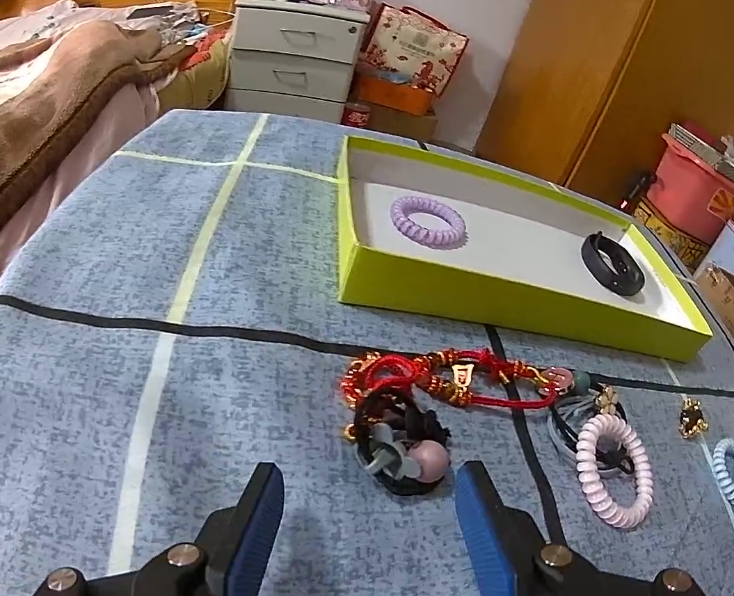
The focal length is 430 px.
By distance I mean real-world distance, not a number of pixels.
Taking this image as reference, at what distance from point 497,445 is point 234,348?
11.6 cm

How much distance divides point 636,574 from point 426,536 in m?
0.102

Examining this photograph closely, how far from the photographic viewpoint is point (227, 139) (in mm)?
325

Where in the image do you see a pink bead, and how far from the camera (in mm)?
[431, 460], 137 mm

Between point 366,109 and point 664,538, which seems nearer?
point 664,538

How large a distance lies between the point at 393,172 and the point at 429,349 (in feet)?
0.544

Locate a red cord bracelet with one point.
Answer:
[444, 373]

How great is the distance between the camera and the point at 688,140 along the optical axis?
0.830m

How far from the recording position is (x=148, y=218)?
22.0 centimetres

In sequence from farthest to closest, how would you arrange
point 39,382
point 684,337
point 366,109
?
point 366,109
point 684,337
point 39,382

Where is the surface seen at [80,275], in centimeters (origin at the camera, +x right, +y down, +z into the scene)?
(-13.9, -1.6, 17.5)

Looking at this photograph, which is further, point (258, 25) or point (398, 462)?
point (258, 25)

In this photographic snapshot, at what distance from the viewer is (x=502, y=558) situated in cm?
6.9

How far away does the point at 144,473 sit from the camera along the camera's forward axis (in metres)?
0.119

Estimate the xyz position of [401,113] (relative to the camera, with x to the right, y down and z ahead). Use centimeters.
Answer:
(12.8, -70.3, 150.7)

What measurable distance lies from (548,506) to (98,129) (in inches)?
27.32

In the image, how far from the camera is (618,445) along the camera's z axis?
17.0 centimetres

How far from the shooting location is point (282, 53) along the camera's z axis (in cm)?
112.2

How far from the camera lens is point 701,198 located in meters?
0.834

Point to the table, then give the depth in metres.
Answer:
(165,405), 0.140 metres
